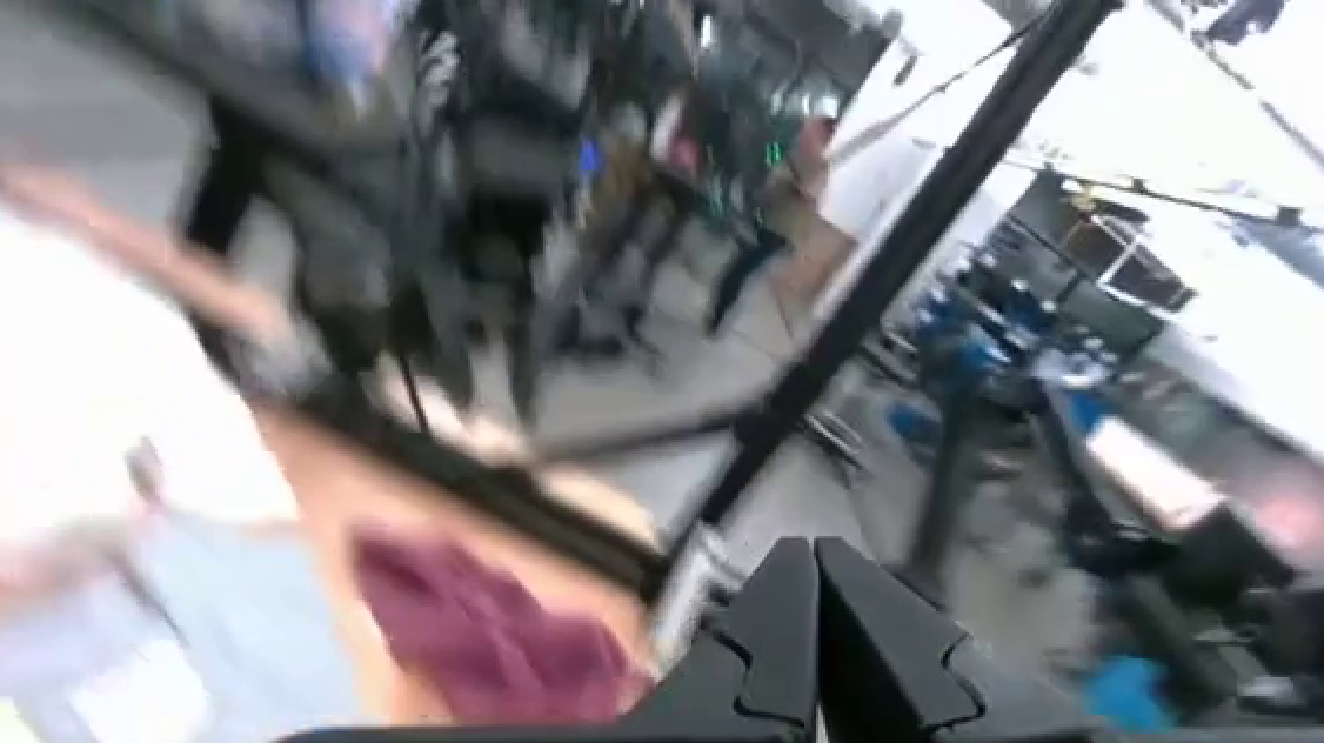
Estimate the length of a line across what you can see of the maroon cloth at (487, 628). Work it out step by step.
Actual size ≈ 10.9 cm
Edges: (447, 702), (514, 580)
Size in pixels = √((514 − 447)² + (702 − 580)²) = 139 px
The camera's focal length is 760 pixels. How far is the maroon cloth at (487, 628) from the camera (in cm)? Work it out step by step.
Depth = focal length × actual size ÷ size in pixels = 760 × 10.9 ÷ 139 = 59.6 cm
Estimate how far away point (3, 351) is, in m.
0.464
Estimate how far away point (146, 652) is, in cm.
41.9
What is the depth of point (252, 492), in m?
0.570
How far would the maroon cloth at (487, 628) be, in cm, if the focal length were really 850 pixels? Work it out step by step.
Depth = focal length × actual size ÷ size in pixels = 850 × 10.9 ÷ 139 = 66.7 cm
